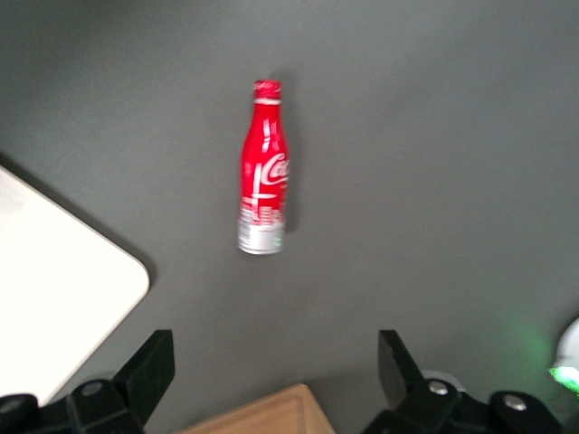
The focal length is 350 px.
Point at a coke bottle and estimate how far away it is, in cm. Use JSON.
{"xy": [261, 172], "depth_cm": 35.7}
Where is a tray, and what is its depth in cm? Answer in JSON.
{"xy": [53, 298], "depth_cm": 43.6}
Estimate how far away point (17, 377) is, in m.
0.469
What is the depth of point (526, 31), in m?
0.388
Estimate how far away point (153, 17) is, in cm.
34.7
